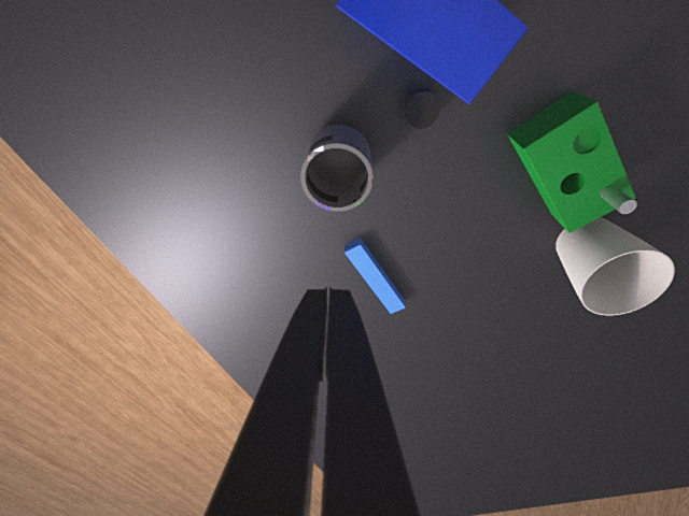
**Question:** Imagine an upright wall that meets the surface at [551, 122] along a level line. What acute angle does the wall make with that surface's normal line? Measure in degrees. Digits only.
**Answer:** 90

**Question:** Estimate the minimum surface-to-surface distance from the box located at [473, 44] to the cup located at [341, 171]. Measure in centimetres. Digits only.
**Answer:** 7.4

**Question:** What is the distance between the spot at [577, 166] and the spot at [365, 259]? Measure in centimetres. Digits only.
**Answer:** 21.1

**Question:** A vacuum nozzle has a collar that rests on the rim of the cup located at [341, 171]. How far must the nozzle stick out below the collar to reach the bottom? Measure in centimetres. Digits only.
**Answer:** 4.8

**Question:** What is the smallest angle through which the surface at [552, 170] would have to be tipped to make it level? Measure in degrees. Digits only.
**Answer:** 0

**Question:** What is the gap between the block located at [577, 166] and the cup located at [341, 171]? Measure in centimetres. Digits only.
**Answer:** 12.4

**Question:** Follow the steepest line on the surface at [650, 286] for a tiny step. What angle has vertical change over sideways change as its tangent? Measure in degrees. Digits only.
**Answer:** 84

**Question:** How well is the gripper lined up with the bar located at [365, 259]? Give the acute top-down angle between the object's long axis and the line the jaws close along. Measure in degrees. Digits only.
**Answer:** 57

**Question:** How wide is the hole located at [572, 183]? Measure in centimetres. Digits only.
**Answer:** 2.0

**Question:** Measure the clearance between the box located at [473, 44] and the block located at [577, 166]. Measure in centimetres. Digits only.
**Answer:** 8.1

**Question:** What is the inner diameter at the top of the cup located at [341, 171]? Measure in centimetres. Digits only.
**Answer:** 5.3

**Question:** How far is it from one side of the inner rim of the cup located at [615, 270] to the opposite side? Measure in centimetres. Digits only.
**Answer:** 7.4

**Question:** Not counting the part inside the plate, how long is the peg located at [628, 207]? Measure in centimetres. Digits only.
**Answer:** 2.9

